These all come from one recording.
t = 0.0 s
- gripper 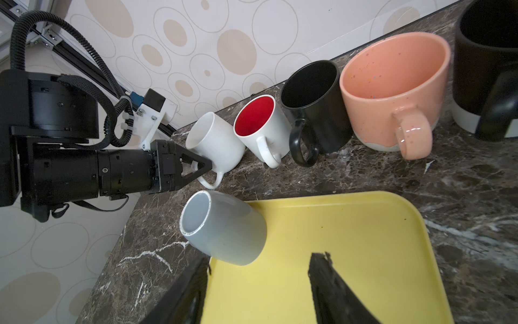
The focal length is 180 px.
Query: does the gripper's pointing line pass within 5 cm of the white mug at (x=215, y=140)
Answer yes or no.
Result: no
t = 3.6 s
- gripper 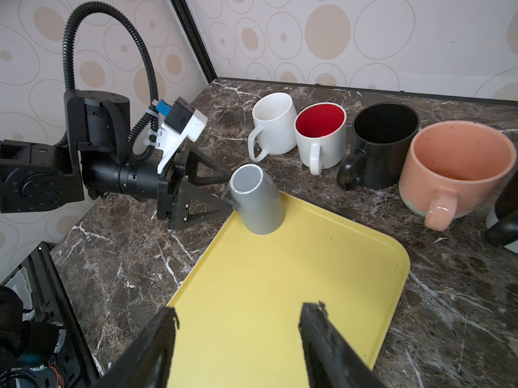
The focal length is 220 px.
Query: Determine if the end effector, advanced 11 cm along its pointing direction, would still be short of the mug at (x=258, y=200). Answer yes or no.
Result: yes
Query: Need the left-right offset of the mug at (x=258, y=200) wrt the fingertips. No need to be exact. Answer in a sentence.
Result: With respect to the gripper tips, the lateral displacement of the mug at (x=258, y=200) is 3 cm right.
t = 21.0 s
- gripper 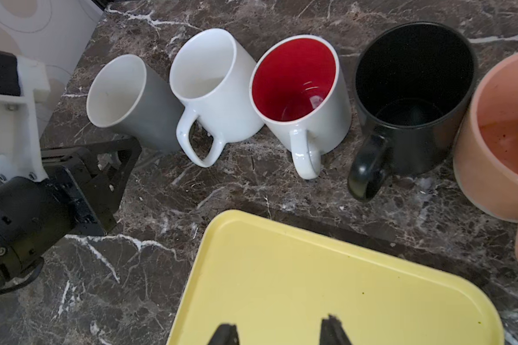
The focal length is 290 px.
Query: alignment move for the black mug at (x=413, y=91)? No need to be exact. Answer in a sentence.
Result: In the plane perpendicular to the gripper's axis, the tool must move to align with the black mug at (x=413, y=91) by 13 cm right and 2 cm up.
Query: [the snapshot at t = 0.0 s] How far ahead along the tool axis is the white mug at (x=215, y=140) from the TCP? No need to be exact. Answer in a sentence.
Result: The approach depth from the fingertips to the white mug at (x=215, y=140) is about 24 cm.
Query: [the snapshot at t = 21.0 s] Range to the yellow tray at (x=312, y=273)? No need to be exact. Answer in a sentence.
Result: The distance between the lens and the yellow tray at (x=312, y=273) is 27 cm.
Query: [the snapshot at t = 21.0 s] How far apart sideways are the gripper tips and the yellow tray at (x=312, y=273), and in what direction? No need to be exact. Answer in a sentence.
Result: To be in line with the yellow tray at (x=312, y=273), the fingertips should slide 3 cm right.
